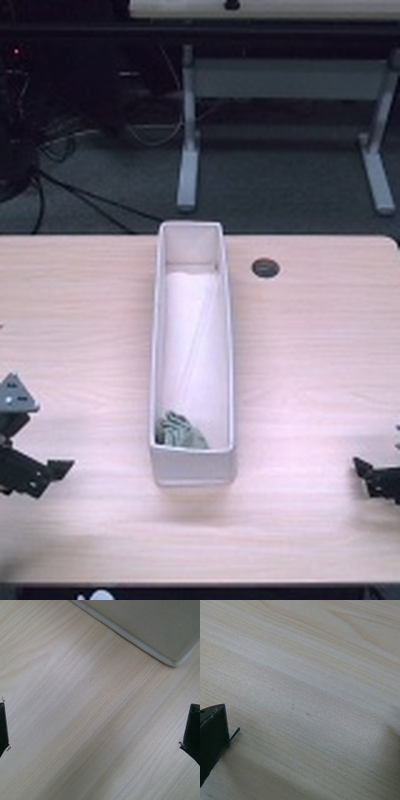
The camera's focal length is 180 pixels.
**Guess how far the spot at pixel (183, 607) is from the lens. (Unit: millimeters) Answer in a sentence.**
Measured from the camera, the spot at pixel (183, 607) is 152 millimetres away.

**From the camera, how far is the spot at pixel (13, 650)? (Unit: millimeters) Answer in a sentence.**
The camera is separated from the spot at pixel (13, 650) by 208 millimetres.

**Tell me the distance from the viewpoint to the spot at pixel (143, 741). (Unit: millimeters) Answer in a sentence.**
The estimated depth of the spot at pixel (143, 741) from the camera is 188 millimetres.

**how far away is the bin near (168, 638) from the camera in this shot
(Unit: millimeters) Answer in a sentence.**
The image puts the bin near (168, 638) at a depth of 184 millimetres.

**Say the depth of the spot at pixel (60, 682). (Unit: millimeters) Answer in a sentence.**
The spot at pixel (60, 682) appears at a camera distance of 200 millimetres.

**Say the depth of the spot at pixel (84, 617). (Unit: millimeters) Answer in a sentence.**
Looking through the camera, the spot at pixel (84, 617) is about 232 millimetres away.

